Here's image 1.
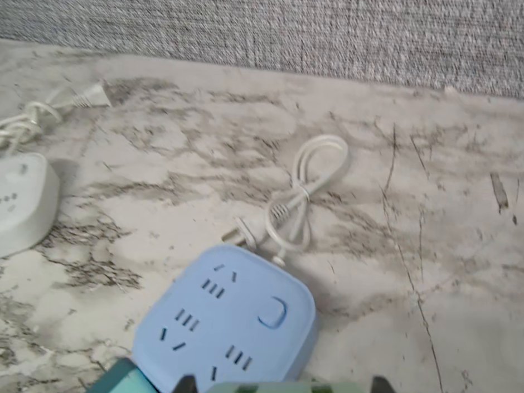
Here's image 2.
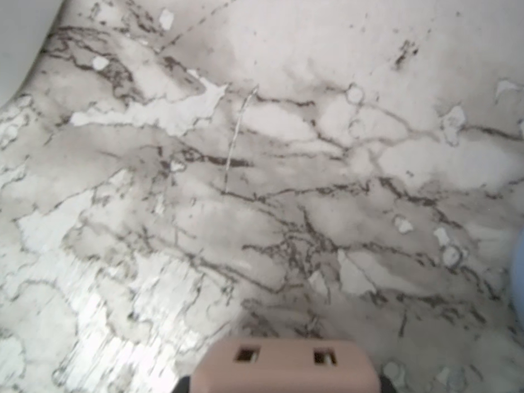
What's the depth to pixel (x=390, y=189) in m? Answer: ~0.099 meters
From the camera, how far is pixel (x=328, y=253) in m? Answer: ~0.102 meters
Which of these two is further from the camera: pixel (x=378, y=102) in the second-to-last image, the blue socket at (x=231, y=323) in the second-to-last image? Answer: pixel (x=378, y=102) in the second-to-last image
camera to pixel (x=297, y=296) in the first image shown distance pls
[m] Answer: ~0.246 meters
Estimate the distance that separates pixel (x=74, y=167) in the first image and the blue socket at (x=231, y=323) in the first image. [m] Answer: ~0.266 meters
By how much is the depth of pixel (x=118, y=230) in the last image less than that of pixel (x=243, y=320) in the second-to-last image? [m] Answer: 0.126 meters
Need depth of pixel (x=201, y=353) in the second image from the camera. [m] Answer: ~0.109 meters
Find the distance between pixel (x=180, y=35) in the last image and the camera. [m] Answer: ~0.111 meters
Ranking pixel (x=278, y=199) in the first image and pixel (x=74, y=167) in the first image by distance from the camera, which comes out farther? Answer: pixel (x=74, y=167) in the first image
